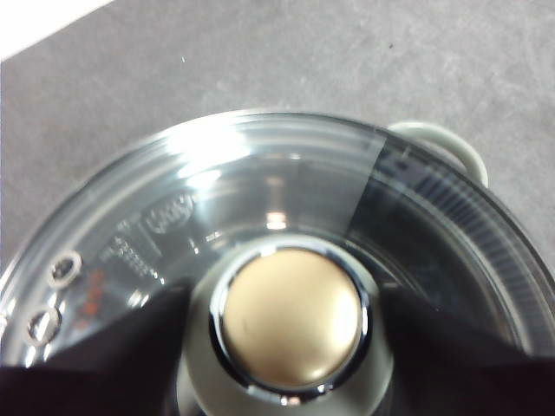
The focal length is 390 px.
Prompt: Between pixel (145, 14) and pixel (186, 101), which is at greater depth? Format: JSON
Response: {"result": "pixel (145, 14)"}

Prompt: How far away from the viewer does pixel (135, 179) sit? Report lengths in centimetres. Format: JSON
Response: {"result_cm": 20.0}

Prompt: For my depth test, please say which of pixel (25, 353) and pixel (444, 81) is the farther object. Format: JSON
Response: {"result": "pixel (444, 81)"}

Prompt: What distance is pixel (237, 216) from the camera at? Report lengths in centimetres. Format: JSON
Response: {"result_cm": 22.9}

Prompt: What distance is pixel (403, 121) from the camera at? Report lengths in centimetres. Format: JSON
Response: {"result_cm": 38.9}

